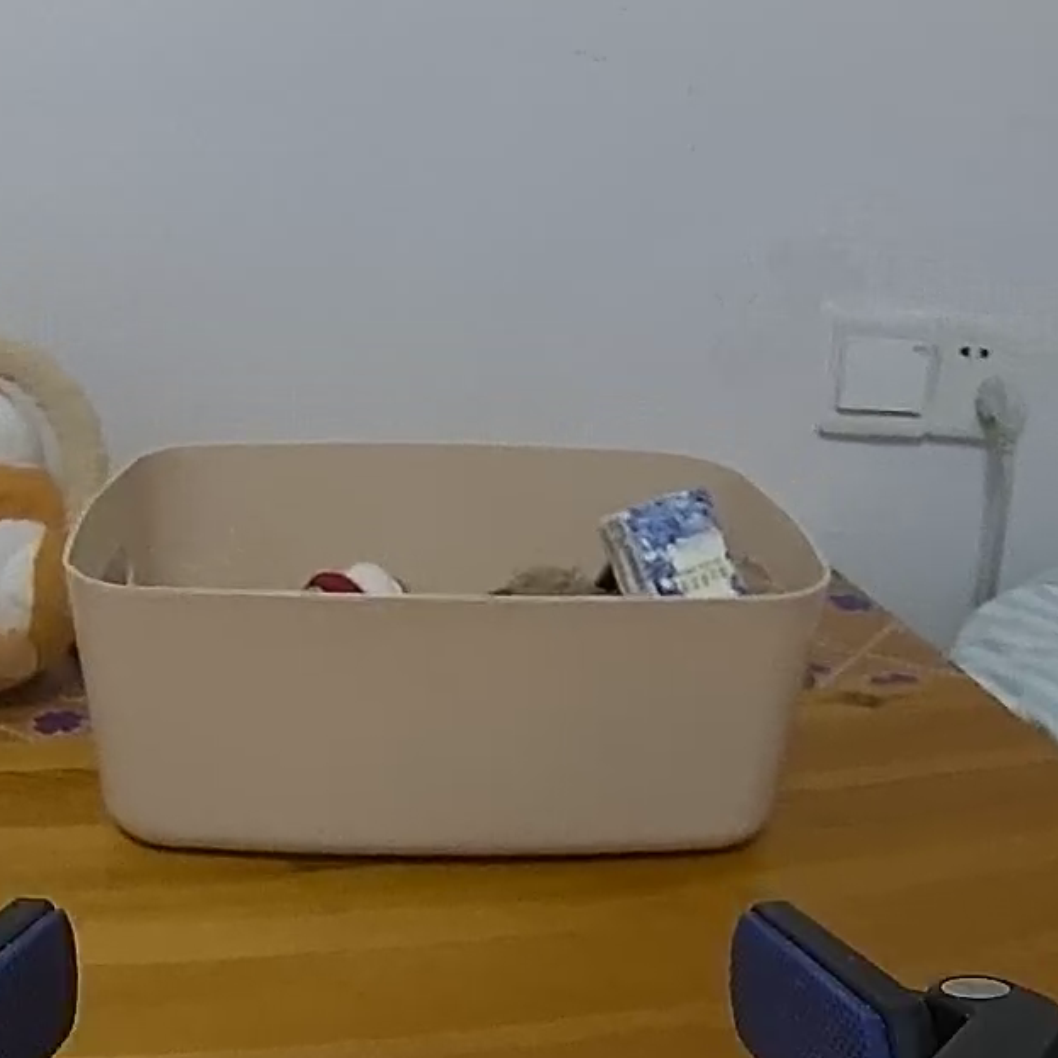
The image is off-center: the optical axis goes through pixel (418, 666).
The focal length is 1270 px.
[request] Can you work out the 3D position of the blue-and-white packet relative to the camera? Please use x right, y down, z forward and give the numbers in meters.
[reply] (0.100, -0.028, 0.478)
